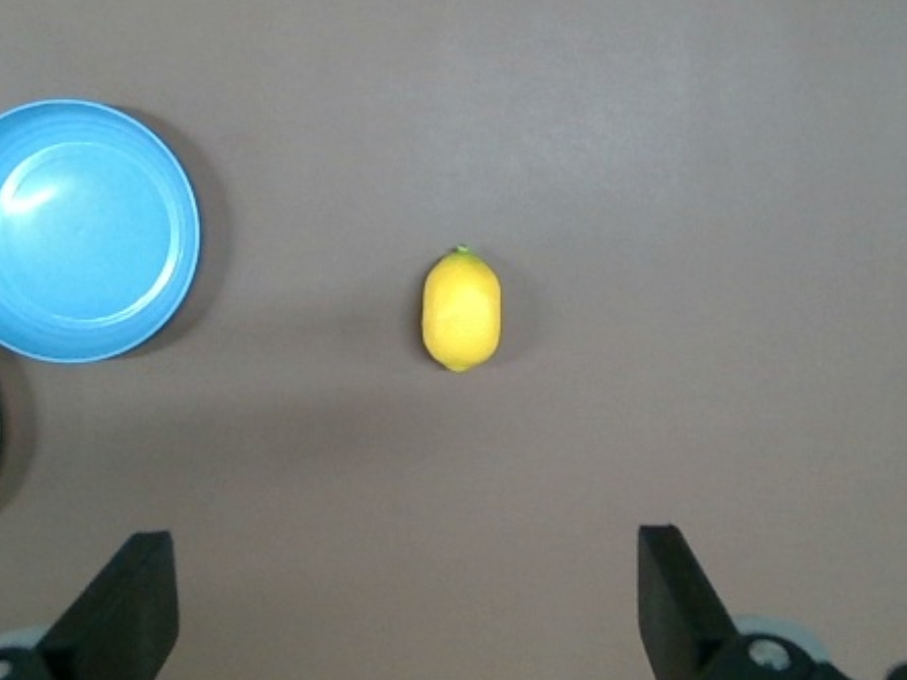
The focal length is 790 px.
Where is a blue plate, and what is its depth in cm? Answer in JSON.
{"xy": [64, 227], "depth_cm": 60.4}
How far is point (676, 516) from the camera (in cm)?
63.9
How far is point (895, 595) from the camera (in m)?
0.650
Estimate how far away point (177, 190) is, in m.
0.597
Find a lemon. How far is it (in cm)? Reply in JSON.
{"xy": [462, 288], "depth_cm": 56.8}
